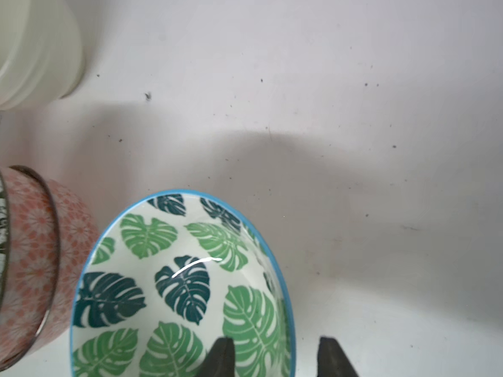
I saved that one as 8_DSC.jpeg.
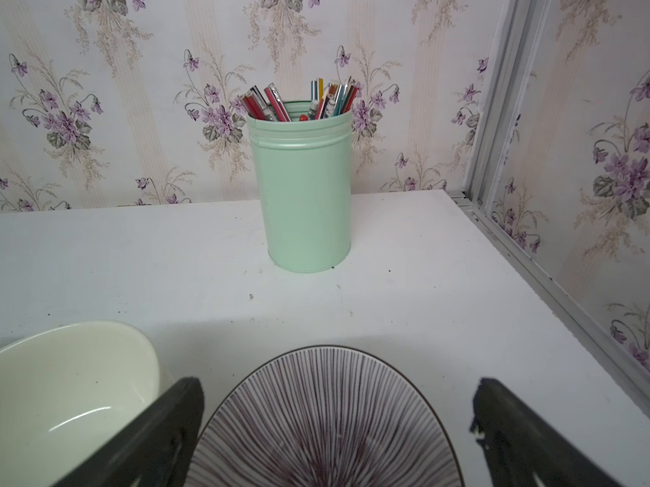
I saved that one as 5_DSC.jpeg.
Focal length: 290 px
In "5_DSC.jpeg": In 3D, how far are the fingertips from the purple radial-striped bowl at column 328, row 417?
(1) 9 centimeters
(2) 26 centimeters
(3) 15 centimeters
1
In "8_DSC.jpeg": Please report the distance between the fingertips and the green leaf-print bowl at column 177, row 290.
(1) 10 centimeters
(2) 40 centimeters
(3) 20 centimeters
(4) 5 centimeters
1
